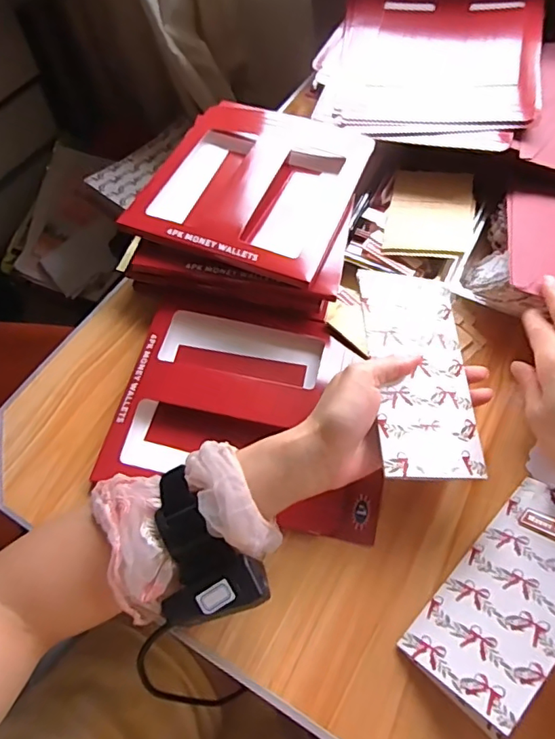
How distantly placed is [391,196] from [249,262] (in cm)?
19.4

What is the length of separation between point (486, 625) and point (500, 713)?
5.4cm

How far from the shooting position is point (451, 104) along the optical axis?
0.565 meters

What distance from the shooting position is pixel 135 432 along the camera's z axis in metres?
0.453

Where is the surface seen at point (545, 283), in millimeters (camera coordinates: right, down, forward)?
(224, -73, 440)

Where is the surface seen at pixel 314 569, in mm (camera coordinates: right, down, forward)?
(28, 154, 404)

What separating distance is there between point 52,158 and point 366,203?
900 mm

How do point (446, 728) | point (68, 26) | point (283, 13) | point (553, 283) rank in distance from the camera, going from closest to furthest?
point (446, 728)
point (553, 283)
point (283, 13)
point (68, 26)

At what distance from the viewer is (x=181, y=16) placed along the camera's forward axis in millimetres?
863

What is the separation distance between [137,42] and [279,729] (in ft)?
3.986

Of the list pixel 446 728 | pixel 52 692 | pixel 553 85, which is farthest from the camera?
pixel 553 85

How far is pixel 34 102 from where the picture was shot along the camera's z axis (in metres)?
1.076

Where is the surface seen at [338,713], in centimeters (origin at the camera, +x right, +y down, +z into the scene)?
(4.2, 23.5, 35.8)

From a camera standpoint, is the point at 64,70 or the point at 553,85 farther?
the point at 64,70

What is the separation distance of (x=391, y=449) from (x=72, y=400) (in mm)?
290

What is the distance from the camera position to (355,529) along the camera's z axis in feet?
1.371

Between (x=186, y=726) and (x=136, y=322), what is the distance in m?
0.372

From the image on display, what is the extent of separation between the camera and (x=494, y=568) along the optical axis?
388 millimetres

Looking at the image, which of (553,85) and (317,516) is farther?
(553,85)

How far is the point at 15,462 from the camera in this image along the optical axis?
0.450 m

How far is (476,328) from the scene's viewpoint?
0.510 m

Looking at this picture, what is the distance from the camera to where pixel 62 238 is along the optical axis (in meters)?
1.183

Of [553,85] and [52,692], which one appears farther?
[553,85]
